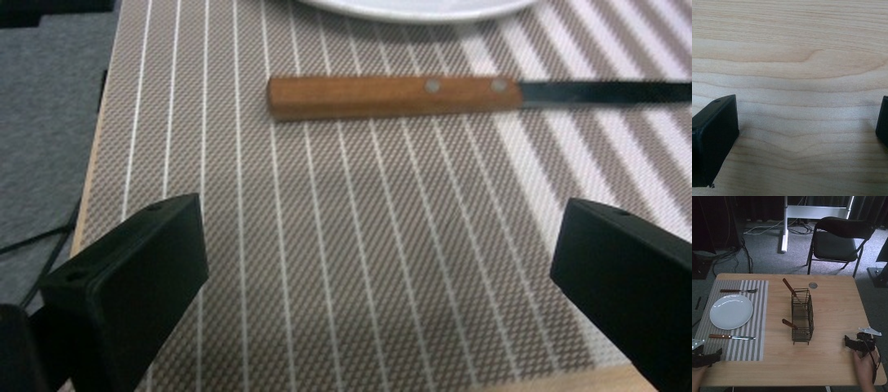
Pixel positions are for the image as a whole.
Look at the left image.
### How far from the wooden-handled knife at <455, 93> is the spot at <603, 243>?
approximately 81 mm

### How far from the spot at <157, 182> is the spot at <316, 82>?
approximately 67 mm

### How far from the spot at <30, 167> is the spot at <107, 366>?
approximately 1045 mm

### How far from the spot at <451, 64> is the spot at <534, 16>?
approximately 59 mm

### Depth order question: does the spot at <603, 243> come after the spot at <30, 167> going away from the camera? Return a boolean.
false

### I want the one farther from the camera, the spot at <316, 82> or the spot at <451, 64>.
the spot at <451, 64>

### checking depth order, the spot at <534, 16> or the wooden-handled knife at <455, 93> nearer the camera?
the wooden-handled knife at <455, 93>

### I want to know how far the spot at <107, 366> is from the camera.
approximately 56 mm

